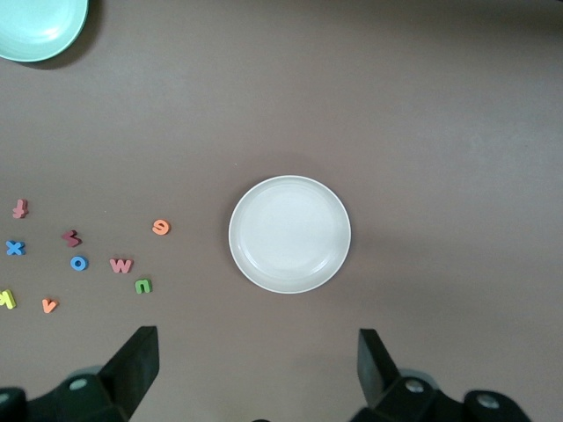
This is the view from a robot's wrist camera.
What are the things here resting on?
A plain grey-brown surface
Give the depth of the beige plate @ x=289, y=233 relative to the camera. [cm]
Judging by eye, the beige plate @ x=289, y=233 is 57.2 cm from the camera.
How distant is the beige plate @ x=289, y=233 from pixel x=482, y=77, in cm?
Between pixel x=482, y=77 and the beige plate @ x=289, y=233, the distance is 39.5 cm.
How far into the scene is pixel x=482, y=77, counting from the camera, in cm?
Measured from the camera, pixel x=482, y=77 is 53.4 cm away.
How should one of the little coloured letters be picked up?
Pinch it gently by its opposite edges, since it is small and lies nearly flat.
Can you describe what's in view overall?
A white round plate sits near the middle of a plain grey-brown surface, with small colourful letter-shaped pieces scattered to its left. Part of a pale turquoise dish shows in the top left corner. Two dark gripper fingers reach in from the bottom edge.
